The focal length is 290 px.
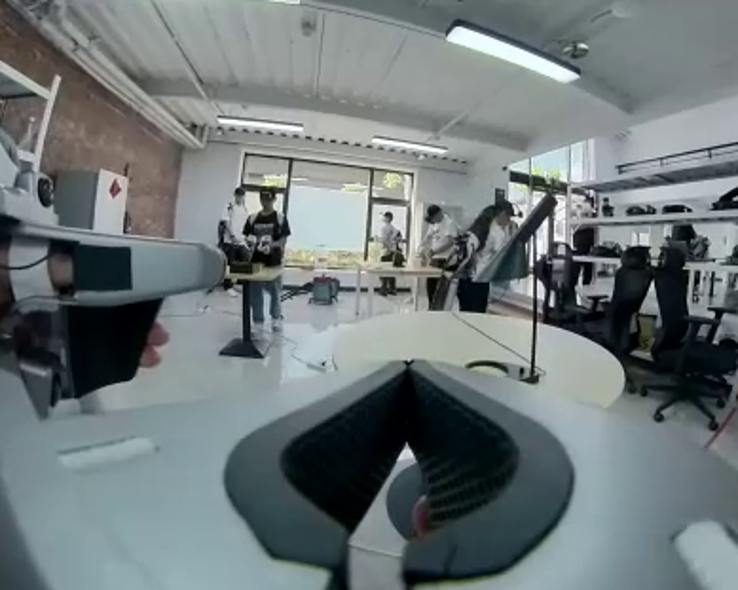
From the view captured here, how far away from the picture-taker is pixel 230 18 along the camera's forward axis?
53.48 inches

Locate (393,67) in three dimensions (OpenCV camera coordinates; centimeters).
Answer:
(16.0, -189.9, 192.0)

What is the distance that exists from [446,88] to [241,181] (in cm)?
320.5

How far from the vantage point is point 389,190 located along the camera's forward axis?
4.064 metres

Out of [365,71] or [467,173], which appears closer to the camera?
[365,71]

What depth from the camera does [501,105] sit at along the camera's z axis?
2.294 meters

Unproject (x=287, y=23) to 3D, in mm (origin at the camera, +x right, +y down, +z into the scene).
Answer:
(-660, -1847, 1441)

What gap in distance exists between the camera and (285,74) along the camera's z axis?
2.161m

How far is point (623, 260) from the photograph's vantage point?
138.3 cm

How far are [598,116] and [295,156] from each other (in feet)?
13.104

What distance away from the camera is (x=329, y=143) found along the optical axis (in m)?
3.842

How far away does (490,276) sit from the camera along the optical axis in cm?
66.2

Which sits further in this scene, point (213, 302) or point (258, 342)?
point (213, 302)

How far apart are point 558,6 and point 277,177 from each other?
3941mm

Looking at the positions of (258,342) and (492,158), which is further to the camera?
(492,158)

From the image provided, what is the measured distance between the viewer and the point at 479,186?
4075mm

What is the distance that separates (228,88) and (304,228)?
2.187 m
